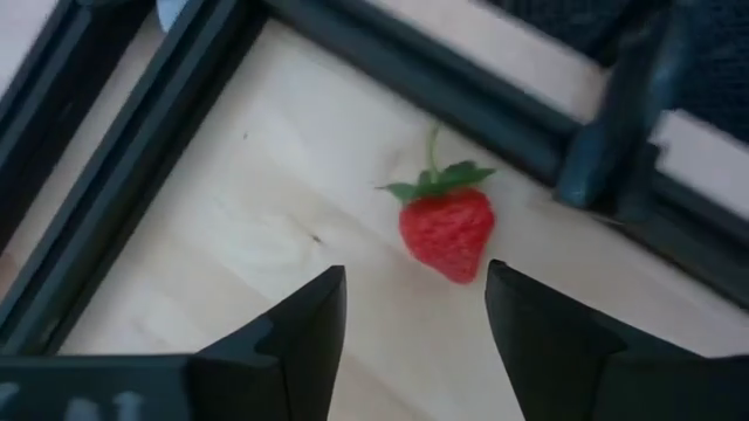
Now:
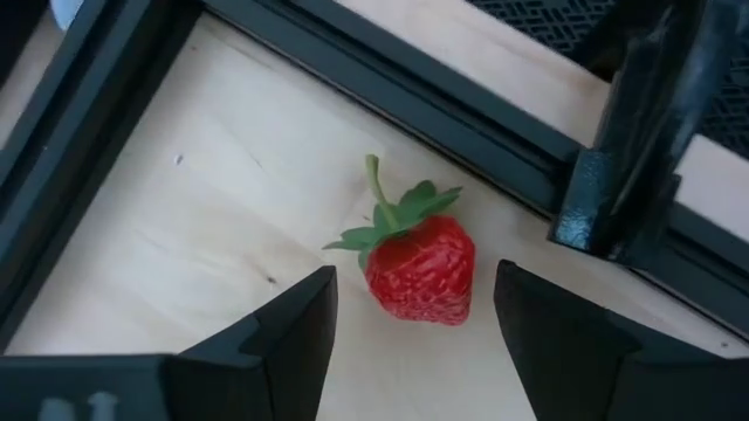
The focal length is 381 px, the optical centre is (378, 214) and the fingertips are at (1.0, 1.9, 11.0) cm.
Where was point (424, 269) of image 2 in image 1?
[451, 220]
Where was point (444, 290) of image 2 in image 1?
[463, 241]
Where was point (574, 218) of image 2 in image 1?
[572, 182]
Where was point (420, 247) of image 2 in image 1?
[450, 204]
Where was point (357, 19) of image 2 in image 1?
[398, 21]
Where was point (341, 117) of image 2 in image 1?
[381, 104]
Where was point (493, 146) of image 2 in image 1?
[507, 125]
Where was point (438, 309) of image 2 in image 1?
[455, 258]
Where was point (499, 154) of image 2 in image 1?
[511, 132]
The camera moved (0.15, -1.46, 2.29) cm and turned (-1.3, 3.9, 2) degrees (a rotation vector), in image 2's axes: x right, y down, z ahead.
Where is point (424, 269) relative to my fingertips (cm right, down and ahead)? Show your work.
In image 1: (451, 220)
Lens distortion: small
With the camera's turn undone = (451, 220) rotated by (1.3, -3.9, -2) degrees = (424, 209)
Shift in y = 209 - 269 = -60 px
Pixels from centre = 209 - 214 = -5 px
Depth = (focal length * move down - pixels from centre * move ahead) / shift = (381 * (-1.46) - (-5) * 2.29) / (-60) = (-556.26 - (-11.45)) / (-60) = -544.81 / (-60) = 9.1 cm
Right of the camera = (x - centre x) * depth / focal length = (424 - 378) * 9.1 / 381 = 1.1 cm
Down from the camera = (y - centre y) * depth / focal length = (269 - 214) * 9.1 / 381 = 1.3 cm
From the fingertips = (right, down, depth) - fingertips = (1.1, 1.3, 9.1) - (1.0, 1.9, 11.0) = (0.1, -0.6, -1.9) cm
Between the fingers? maybe
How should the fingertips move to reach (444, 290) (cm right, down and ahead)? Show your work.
In image 1: (463, 241)
Lens distortion: small
With the camera's turn undone = (463, 241) rotated by (1.3, -3.9, -2) degrees = (437, 230)
Shift in y = 230 - 290 = -60 px
Pixels from centre = 230 - 214 = 16 px
Depth = (focal length * move down - pixels from centre * move ahead) / shift = (381 * (-1.46) - 16 * 2.29) / (-60) = (-556.26 - 36.64) / (-60) = -592.9 / (-60) = 9.9 cm
Right of the camera = (x - centre x) * depth / focal length = (444 - 378) * 9.9 / 381 = 1.7 cm
Down from the camera = (y - centre y) * depth / focal length = (290 - 214) * 9.9 / 381 = 2.0 cm
From the fingertips = (right, down, depth) - fingertips = (1.7, 2.0, 9.9) - (1.0, 1.9, 11.0) = (0.7, 0.1, -1.1) cm
Between the fingers? yes
